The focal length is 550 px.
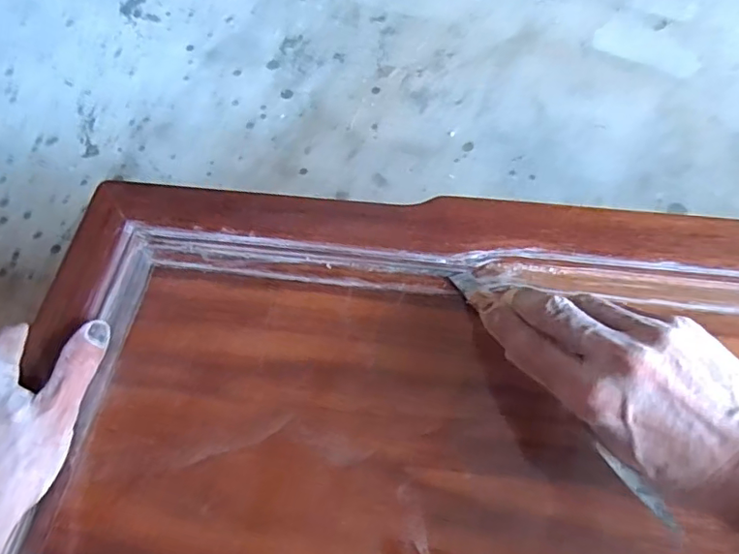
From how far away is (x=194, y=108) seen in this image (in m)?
0.769

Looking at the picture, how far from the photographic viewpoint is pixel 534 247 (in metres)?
0.376

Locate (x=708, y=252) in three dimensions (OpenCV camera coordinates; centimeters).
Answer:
(22.4, -1.7, 36.2)

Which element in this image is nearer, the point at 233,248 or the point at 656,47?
the point at 233,248

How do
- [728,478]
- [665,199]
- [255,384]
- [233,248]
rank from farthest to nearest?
[665,199], [233,248], [255,384], [728,478]

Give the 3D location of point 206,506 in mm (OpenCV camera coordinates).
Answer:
(-91, 128, 305)

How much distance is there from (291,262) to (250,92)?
19.07 inches

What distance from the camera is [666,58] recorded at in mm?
776

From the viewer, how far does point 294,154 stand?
2.413ft

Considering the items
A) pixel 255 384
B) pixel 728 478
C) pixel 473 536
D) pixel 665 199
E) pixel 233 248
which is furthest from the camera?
pixel 665 199

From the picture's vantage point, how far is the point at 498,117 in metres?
0.753

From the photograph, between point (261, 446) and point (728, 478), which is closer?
point (728, 478)

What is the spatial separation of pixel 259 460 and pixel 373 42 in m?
0.686

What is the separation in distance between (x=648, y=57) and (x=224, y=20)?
633 mm

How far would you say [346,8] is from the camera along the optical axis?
0.848 meters

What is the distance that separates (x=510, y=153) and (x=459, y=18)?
260mm

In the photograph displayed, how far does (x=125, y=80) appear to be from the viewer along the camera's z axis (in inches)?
31.07

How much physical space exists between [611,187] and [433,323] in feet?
1.462

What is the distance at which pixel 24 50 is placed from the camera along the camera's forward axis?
81.2 cm

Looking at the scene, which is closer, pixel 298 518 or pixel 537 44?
pixel 298 518

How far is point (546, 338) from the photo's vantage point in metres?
0.287

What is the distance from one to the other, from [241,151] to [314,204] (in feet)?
1.246

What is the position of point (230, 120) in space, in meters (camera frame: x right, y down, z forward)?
(-0.193, -0.218, 0.756)
